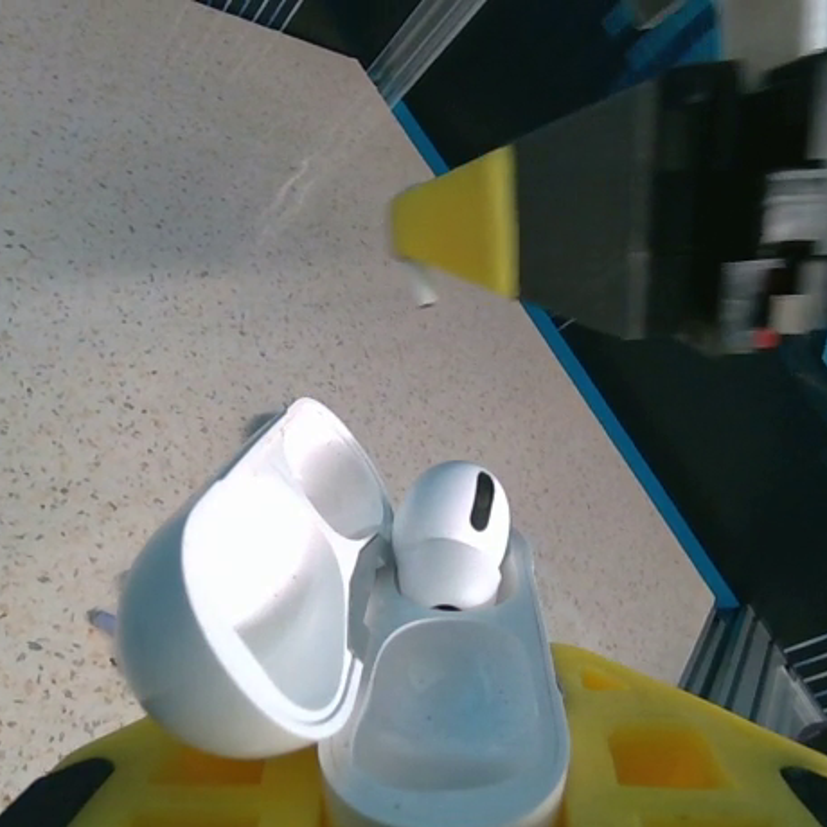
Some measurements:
Q1. Which of the lid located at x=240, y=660 or the seated white plastic earbud located at x=452, y=522 could a straight wire from the camera reach using the shorter length?
Options: the lid | the seated white plastic earbud
A1. the lid

Q2. If the lid and the seated white plastic earbud located at x=452, y=522 traded places in a tray, with the lid moving to where the seated white plastic earbud located at x=452, y=522 is, which way in the image would the lid move, right or left?
Options: right | left
A2. right

Q3. If the lid gets towed away from the middle of the image, which side goes last, right or left?
Options: left | right
A3. right

